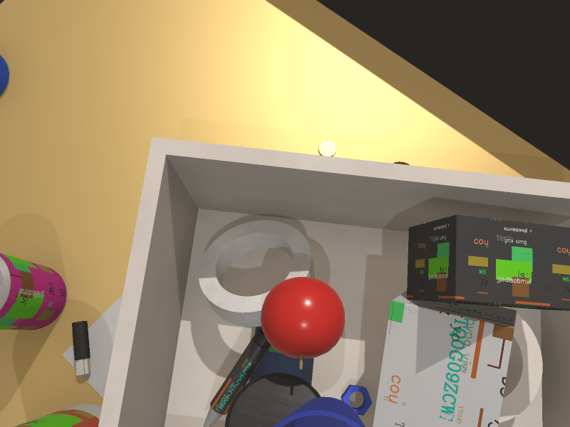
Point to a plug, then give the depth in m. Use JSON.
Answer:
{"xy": [81, 347], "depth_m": 0.495}

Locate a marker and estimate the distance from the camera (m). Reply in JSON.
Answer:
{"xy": [237, 377], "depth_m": 0.443}

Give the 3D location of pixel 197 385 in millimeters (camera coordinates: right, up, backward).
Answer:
(-88, -173, -500)

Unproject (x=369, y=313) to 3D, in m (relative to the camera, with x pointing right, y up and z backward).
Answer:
(0.088, -0.105, -0.520)

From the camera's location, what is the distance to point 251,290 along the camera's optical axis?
1.717 ft

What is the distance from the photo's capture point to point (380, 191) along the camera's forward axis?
0.414 m

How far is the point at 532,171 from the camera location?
1.853ft

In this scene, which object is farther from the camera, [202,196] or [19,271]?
[202,196]

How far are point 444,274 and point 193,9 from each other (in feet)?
1.461

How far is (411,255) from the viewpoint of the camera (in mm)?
413

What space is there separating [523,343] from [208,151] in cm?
34.2

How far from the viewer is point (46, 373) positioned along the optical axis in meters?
0.502

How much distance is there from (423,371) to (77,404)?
339 millimetres

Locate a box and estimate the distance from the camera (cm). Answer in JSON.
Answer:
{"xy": [489, 263], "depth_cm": 35.0}

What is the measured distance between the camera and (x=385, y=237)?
0.540 m

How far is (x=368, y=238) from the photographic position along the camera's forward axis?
0.539m

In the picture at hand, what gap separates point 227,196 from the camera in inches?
18.88

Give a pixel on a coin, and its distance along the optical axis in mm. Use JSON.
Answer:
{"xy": [327, 148], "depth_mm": 564}

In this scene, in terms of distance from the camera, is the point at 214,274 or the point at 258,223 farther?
the point at 258,223

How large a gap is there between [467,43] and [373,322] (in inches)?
14.26
